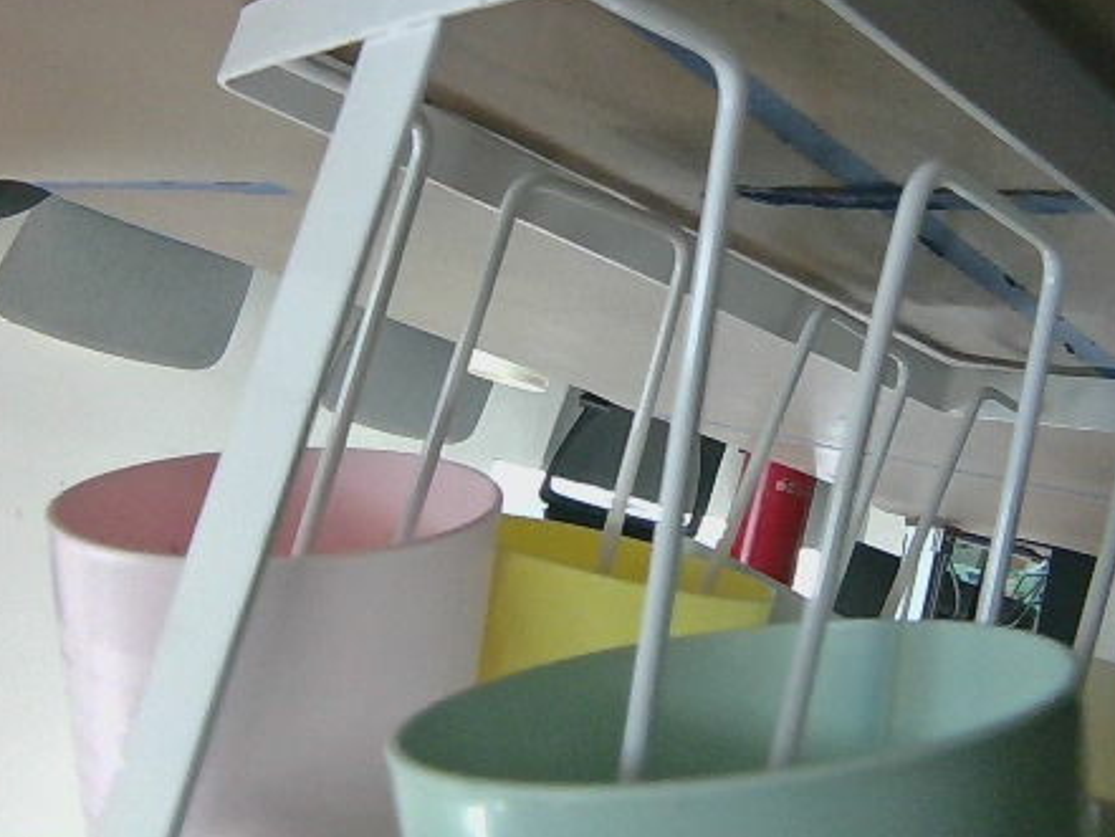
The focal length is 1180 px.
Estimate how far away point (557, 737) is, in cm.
15.9
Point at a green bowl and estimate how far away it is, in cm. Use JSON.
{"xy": [941, 782], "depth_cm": 10.0}
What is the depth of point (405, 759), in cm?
11.8
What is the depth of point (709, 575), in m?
0.254
